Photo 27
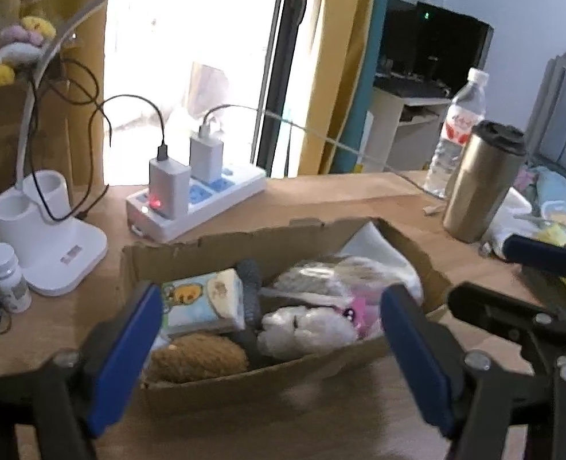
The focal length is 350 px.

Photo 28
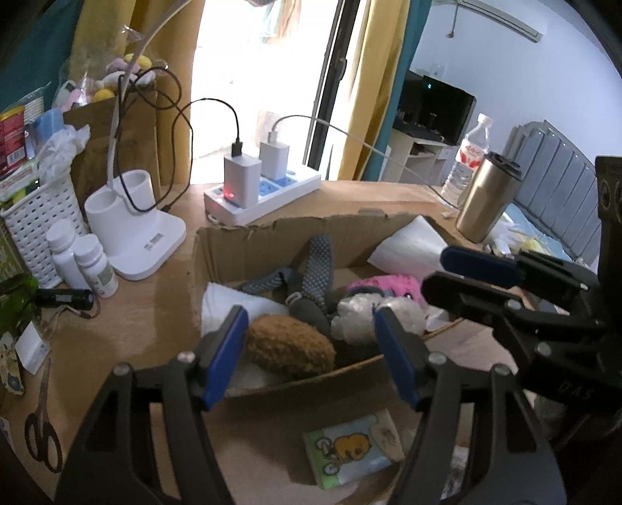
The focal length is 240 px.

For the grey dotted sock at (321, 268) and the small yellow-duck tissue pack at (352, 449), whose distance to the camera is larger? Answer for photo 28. The grey dotted sock.
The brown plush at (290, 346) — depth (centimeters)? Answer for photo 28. 11.9 centimetres.
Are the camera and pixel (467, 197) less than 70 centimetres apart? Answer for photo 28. Yes.
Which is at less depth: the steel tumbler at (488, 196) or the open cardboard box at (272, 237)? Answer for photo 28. The open cardboard box.
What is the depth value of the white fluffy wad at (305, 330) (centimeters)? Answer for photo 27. 22.7 centimetres.
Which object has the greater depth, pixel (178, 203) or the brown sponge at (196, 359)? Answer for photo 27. Pixel (178, 203).
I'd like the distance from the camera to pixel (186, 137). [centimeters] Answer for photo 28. 36.5 centimetres.
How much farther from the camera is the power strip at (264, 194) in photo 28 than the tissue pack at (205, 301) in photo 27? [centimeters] 5.5 centimetres.
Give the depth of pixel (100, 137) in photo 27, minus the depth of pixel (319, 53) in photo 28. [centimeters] -43.1 centimetres.
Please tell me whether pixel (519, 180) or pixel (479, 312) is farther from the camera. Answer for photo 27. Pixel (519, 180).
